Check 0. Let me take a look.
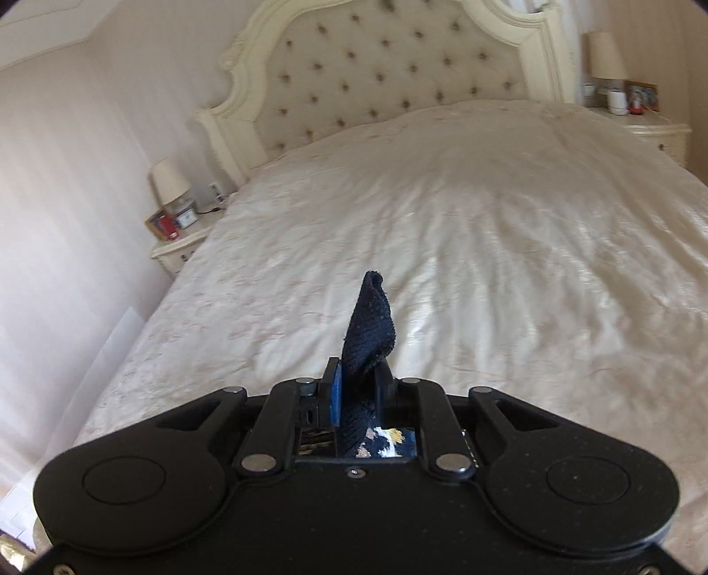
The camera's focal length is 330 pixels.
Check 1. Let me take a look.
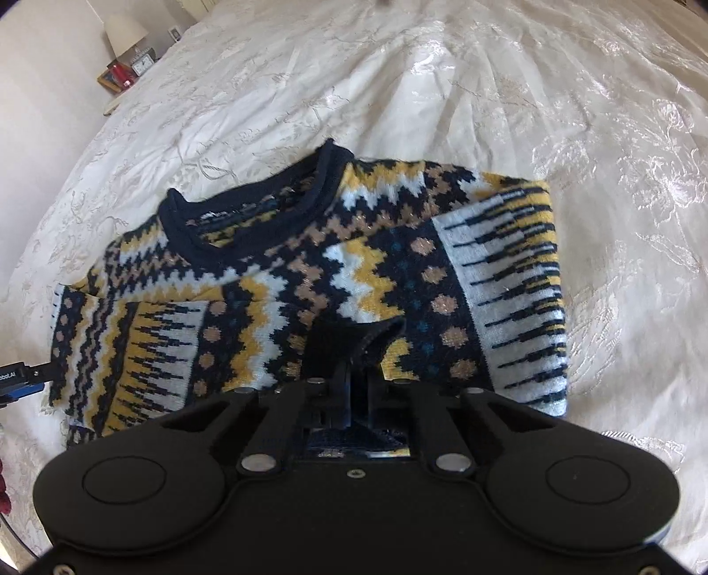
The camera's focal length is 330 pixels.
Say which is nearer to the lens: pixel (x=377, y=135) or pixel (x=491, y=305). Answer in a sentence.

Pixel (x=491, y=305) is nearer the lens.

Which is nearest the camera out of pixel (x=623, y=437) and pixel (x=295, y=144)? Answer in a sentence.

The closer one is pixel (x=623, y=437).

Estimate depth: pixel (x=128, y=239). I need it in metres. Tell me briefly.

Looks like 0.290m.

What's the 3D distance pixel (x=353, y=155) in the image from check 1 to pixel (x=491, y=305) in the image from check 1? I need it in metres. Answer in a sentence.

The distance is about 0.150m.

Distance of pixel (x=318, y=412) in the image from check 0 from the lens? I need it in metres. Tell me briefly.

Maybe 0.103m.

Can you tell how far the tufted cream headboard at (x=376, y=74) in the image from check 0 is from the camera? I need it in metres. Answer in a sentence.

It's roughly 1.220m from the lens.

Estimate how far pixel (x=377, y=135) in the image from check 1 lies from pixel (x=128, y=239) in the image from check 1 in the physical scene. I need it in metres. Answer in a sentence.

That's roughly 0.277m.

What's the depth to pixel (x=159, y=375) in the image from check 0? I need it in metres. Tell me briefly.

Maybe 0.655m.

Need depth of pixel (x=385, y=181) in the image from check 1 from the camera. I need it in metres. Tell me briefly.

Approximately 0.216m.

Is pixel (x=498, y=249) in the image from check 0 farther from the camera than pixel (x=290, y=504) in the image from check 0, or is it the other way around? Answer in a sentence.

Pixel (x=498, y=249) in the image from check 0, it's more distant.

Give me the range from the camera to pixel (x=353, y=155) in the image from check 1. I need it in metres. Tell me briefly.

0.232m or so.

